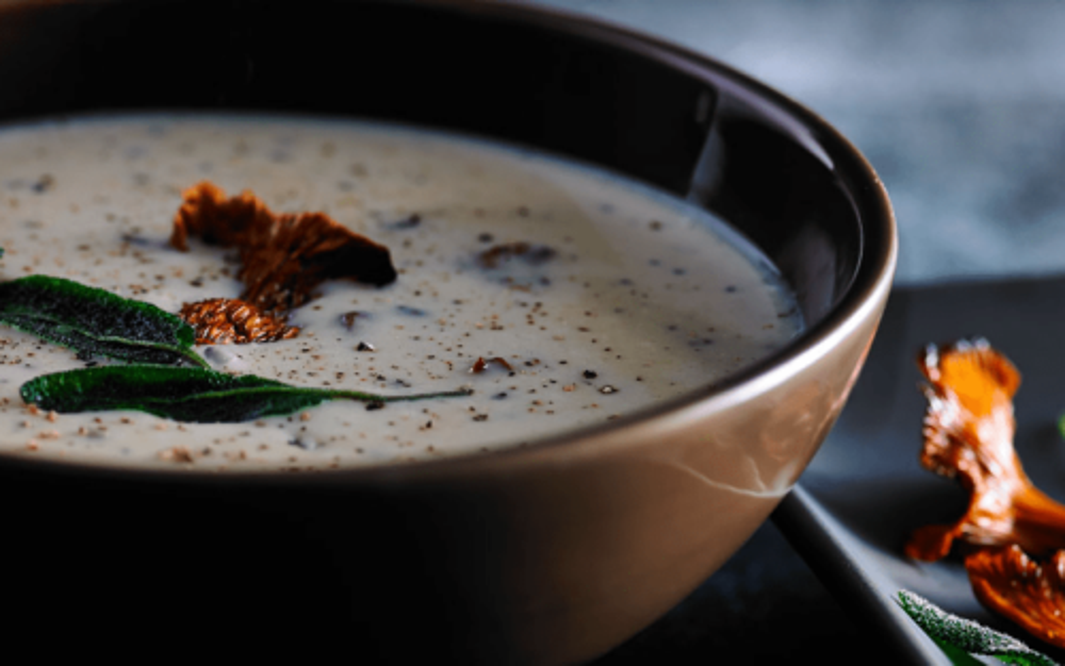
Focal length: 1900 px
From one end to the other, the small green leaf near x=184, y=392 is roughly 2 inches.
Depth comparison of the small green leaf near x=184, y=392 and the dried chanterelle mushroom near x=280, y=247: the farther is the dried chanterelle mushroom.
